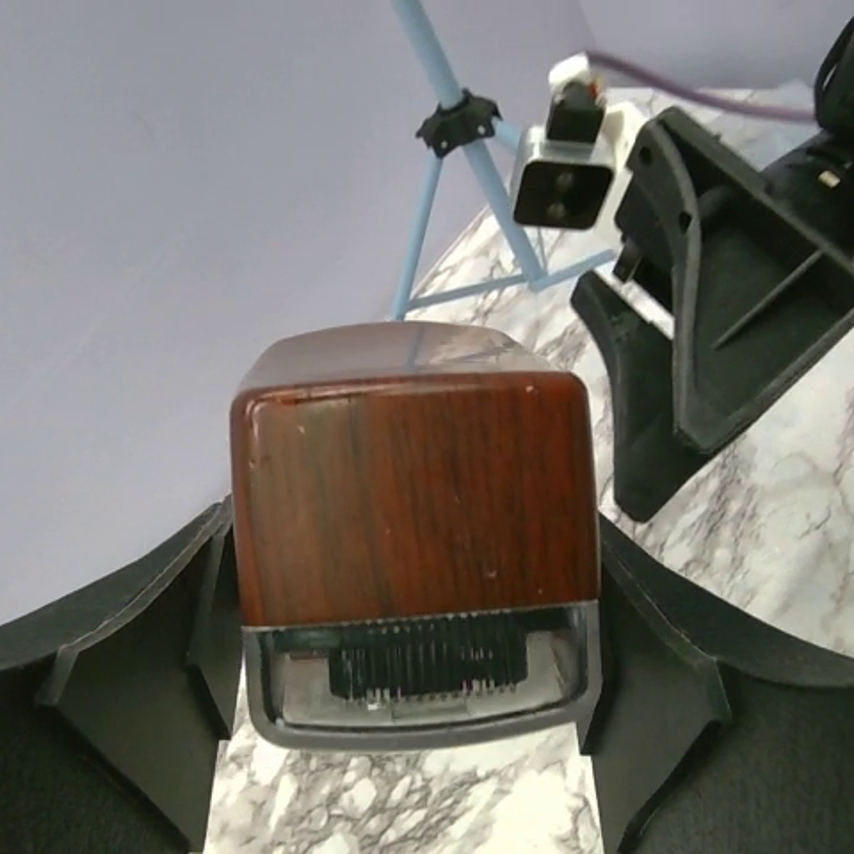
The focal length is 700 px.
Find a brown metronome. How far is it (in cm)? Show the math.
Pixel: (413, 458)
Edges: (237, 544), (594, 525)
Size in pixels = √((594 − 237)² + (544 − 525)²) = 358 px
Physical size ≈ 5.2 cm
Depth = focal length × physical size / size in pixels = 700 × 5.2 / 358 = 10.2 cm
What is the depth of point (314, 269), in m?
0.762
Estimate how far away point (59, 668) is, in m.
0.069
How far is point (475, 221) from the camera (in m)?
0.874
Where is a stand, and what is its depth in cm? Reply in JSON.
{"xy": [465, 120], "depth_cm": 53.8}
